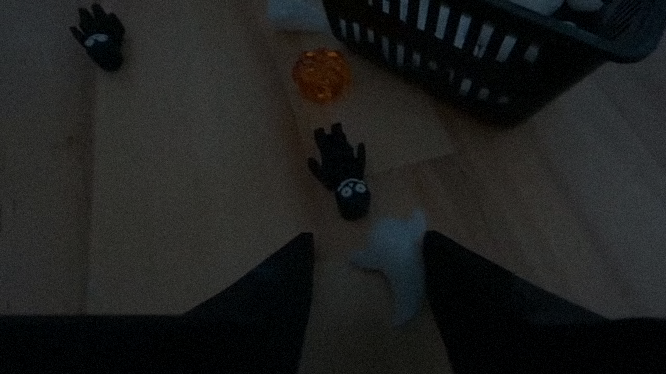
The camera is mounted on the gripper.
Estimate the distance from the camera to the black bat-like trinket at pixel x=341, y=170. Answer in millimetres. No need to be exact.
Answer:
113
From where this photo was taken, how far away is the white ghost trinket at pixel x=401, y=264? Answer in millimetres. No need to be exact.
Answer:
104
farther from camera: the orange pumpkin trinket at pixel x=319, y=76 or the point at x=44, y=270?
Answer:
orange pumpkin trinket at pixel x=319, y=76
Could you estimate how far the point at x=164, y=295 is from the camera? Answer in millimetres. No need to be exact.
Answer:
100
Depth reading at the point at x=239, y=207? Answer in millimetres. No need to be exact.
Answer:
114
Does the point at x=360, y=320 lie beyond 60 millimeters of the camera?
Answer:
yes
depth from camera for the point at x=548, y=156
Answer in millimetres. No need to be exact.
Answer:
122
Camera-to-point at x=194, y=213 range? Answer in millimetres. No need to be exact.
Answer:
112
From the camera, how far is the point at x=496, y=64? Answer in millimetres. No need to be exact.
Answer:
102
